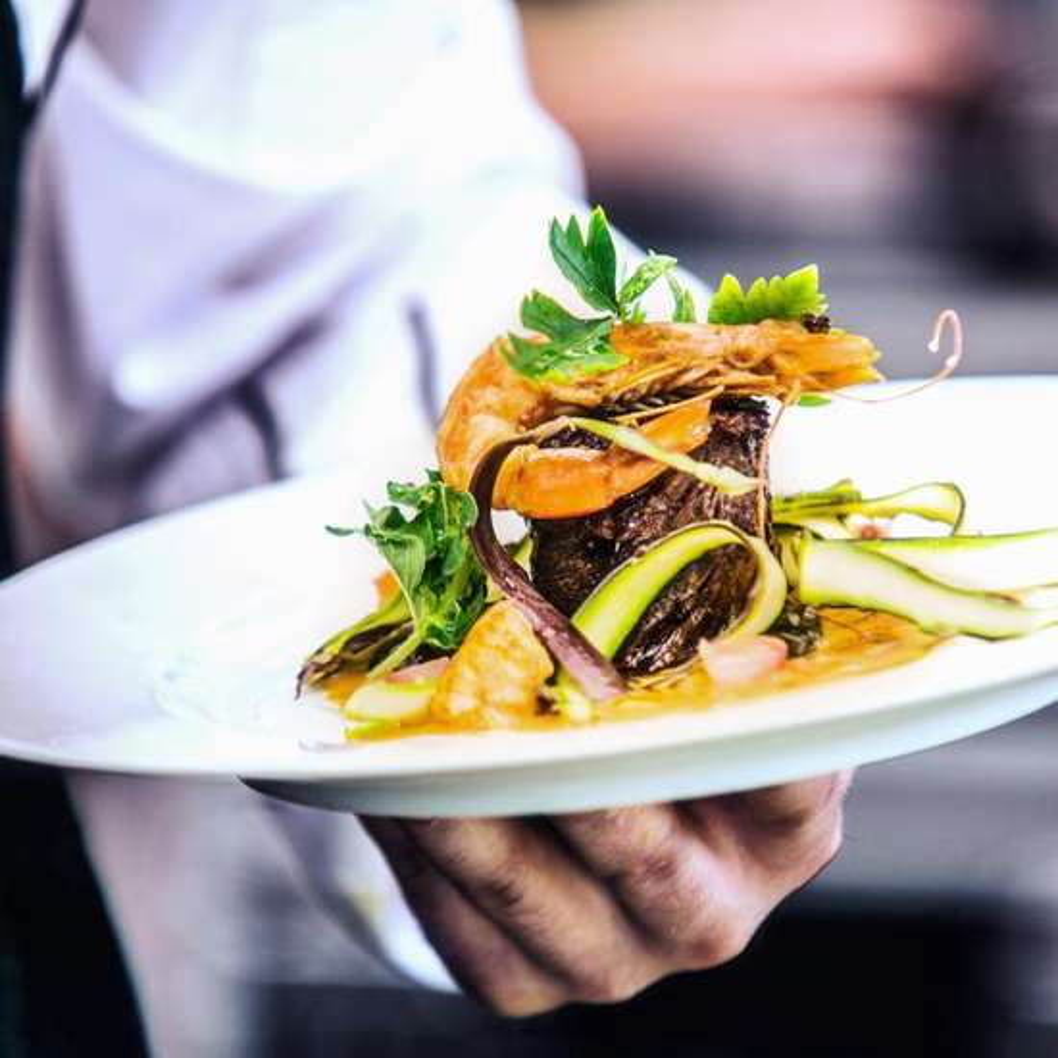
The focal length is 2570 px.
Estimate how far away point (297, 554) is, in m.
0.55
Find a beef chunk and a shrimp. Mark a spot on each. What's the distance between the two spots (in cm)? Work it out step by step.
Beef chunk: pixel (651, 522), depth ≈ 49.9 cm
Shrimp: pixel (629, 385), depth ≈ 48.1 cm
Offset across the image ≈ 2.6 cm
Depth offset = 49.9 - 48.1 = 1.8 cm
Distance = √(offset across the image² + depth offset²) = √(2.6² + 1.8²) = 3.2 cm
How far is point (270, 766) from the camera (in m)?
0.39
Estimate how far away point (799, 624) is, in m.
0.48
